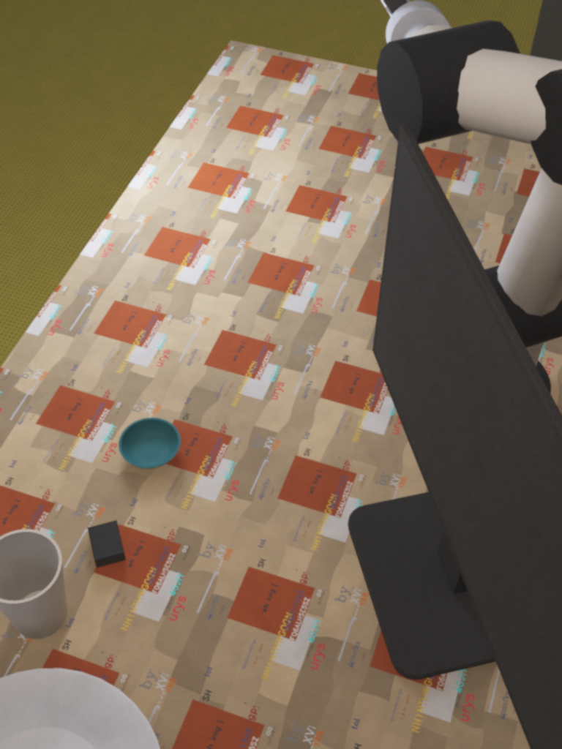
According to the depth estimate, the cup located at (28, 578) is 108.2 centimetres from the camera.
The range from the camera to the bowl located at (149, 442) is 123.4 centimetres.
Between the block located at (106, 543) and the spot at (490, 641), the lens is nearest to the spot at (490, 641).
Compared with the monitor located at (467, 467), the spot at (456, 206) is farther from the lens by 59.2 centimetres.
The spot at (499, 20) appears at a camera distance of 318.1 centimetres.
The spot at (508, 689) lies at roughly 93.7 centimetres from the camera.
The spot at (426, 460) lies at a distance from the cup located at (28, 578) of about 46.3 centimetres.
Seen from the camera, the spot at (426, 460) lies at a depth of 106.8 centimetres.
